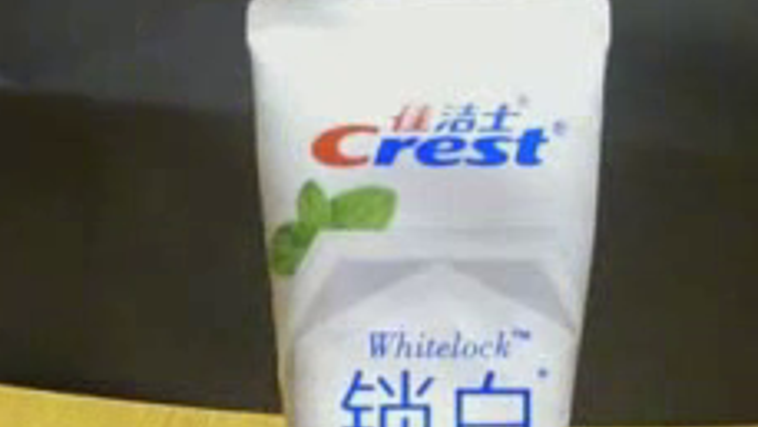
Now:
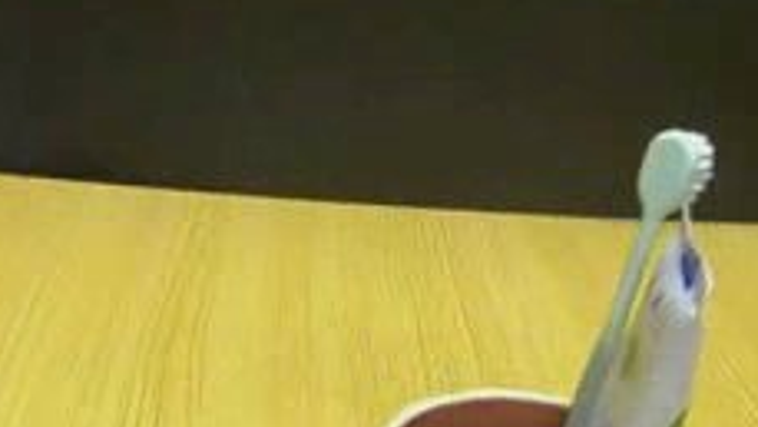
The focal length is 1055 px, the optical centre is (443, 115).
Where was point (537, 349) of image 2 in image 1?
out of view
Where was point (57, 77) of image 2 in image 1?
out of view
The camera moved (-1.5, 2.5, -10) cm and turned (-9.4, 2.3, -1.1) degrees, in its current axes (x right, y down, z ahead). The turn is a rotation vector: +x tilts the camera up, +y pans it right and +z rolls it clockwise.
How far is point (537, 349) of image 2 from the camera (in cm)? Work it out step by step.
In image 1: out of view, so can't triangulate
Estimated depth ≈ 45.5 cm
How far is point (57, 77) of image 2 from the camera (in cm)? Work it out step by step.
In image 1: out of view, so can't triangulate
Estimated depth ≈ 56.8 cm
